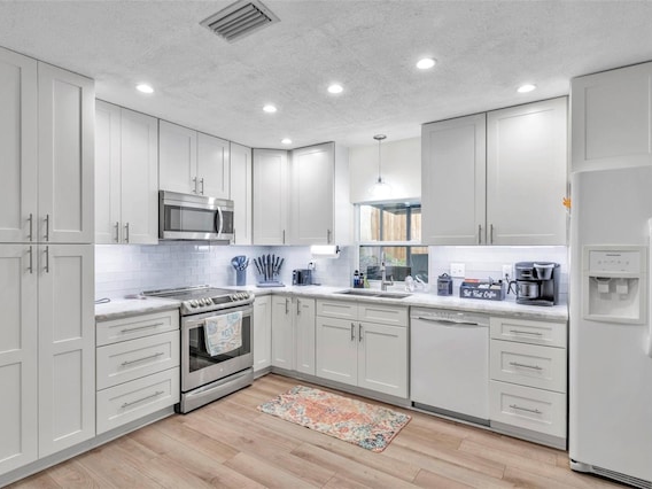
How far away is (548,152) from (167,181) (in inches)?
125

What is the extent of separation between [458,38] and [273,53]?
1035 mm

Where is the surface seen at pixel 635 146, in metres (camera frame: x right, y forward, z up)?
(1.92, 2.32, 0.61)

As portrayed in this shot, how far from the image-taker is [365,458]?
2.47 meters

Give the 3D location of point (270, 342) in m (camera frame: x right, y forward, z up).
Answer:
(-0.60, 4.03, -1.06)

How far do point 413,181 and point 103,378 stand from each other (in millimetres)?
3184

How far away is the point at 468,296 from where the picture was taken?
3.26m

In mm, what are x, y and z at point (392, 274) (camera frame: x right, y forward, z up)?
(718, 4060, -332)

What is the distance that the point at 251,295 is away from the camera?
3.74m

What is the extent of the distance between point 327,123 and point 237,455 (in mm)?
2756

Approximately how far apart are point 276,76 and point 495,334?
2421 millimetres

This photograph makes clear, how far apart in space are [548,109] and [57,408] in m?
3.98

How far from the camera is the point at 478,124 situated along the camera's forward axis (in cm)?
313

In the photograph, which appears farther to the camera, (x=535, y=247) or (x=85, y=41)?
(x=535, y=247)

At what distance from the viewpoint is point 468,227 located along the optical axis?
3.20m

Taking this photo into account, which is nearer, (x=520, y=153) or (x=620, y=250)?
(x=620, y=250)

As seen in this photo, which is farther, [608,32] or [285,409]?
[285,409]

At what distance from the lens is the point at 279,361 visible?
3.99 meters

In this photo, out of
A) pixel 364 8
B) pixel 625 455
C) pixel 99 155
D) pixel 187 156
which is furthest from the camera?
pixel 187 156

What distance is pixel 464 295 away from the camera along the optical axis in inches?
129

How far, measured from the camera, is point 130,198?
10.1 ft

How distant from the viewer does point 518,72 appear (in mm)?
2412

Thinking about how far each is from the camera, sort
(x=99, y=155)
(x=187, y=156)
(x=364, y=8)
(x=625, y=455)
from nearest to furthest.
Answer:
1. (x=364, y=8)
2. (x=625, y=455)
3. (x=99, y=155)
4. (x=187, y=156)
